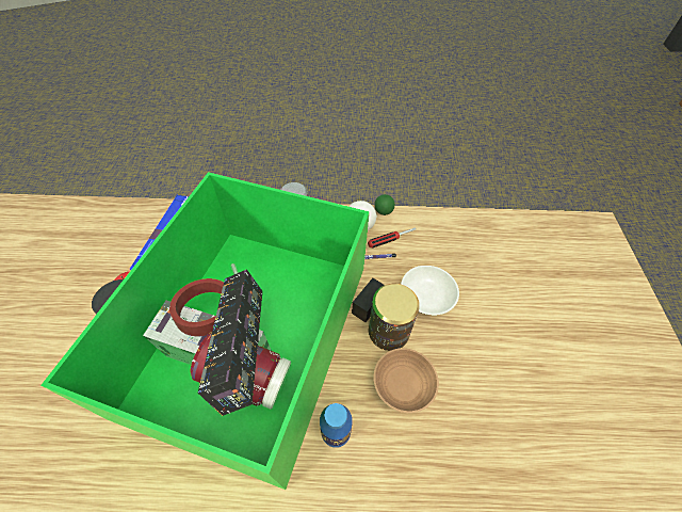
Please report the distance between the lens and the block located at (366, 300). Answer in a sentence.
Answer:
The distance between the lens and the block located at (366, 300) is 68.1 centimetres.
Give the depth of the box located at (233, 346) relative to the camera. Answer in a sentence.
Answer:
The z-distance from the camera to the box located at (233, 346) is 45.3 centimetres.
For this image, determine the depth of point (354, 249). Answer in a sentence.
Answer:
Relative to the camera, point (354, 249) sits at a depth of 58.9 centimetres.
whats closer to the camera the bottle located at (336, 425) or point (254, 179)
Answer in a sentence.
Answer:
The bottle located at (336, 425) and point (254, 179) differ in depth, and the closer of them is the bottle located at (336, 425).
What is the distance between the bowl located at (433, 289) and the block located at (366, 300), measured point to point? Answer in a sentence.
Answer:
As the crow flies, the bowl located at (433, 289) to the block located at (366, 300) is 14.7 centimetres.
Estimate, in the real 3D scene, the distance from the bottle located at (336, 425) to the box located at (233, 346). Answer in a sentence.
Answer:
From the bottle located at (336, 425) to the box located at (233, 346) it is 17.6 centimetres.
